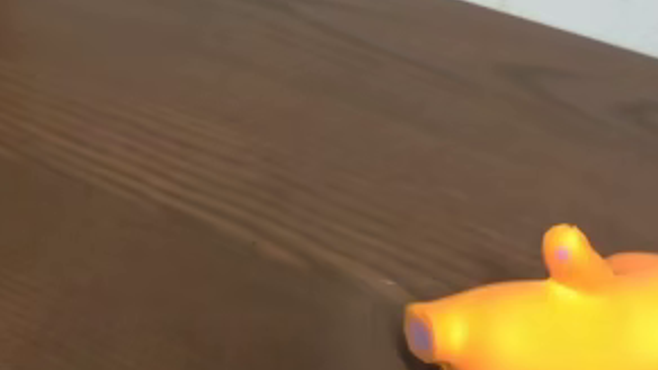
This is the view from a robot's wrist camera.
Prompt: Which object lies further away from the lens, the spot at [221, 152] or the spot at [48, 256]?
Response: the spot at [221, 152]

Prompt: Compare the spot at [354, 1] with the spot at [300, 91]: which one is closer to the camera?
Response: the spot at [300, 91]

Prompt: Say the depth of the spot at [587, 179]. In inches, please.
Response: about 17.3 inches

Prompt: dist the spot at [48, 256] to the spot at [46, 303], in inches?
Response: about 1.1 inches

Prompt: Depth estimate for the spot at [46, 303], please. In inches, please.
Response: about 12.1 inches

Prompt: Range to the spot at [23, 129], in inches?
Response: about 15.4 inches

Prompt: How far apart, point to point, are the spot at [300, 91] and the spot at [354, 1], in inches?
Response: about 5.9 inches

